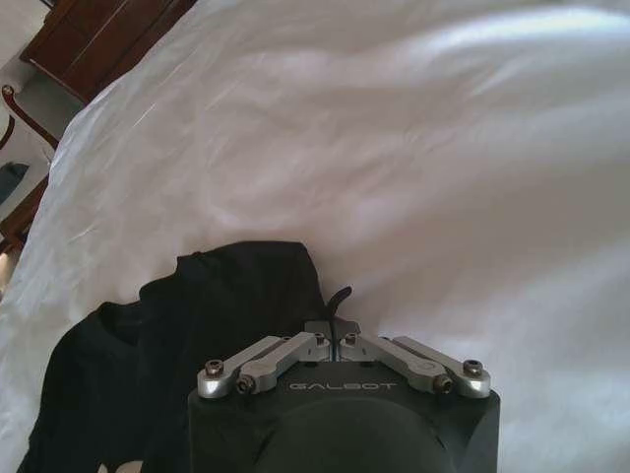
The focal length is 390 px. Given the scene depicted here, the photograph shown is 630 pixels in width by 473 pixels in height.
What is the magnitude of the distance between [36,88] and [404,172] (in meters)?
3.022

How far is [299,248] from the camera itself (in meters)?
0.338

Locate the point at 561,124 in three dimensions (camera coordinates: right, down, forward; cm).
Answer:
(16.5, -7.6, 25.1)

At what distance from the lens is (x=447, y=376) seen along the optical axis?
0.121 m

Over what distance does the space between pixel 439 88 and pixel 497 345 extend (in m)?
0.231

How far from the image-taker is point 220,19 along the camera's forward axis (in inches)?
34.66

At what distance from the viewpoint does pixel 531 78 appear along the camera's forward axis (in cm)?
28.3

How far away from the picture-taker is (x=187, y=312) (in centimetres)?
39.3

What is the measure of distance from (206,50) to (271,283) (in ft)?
2.182

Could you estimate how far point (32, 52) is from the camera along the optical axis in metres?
2.374

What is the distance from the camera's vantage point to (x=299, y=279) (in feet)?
1.036

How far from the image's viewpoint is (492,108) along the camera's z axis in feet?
0.958

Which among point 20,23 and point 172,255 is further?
point 20,23

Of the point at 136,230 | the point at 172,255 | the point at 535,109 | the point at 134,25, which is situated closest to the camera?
the point at 535,109

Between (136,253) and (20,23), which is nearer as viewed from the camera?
(136,253)

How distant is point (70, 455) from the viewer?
1.314 feet

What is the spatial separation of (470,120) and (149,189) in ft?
1.652

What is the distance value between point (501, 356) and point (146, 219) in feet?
1.708

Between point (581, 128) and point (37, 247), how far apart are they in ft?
3.281

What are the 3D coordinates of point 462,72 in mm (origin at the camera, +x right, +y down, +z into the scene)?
(129, -143, 327)

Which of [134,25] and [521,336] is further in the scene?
[134,25]

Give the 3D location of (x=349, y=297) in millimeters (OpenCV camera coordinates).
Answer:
(29, 42, 283)

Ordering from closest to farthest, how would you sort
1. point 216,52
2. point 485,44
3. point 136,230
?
1. point 485,44
2. point 136,230
3. point 216,52
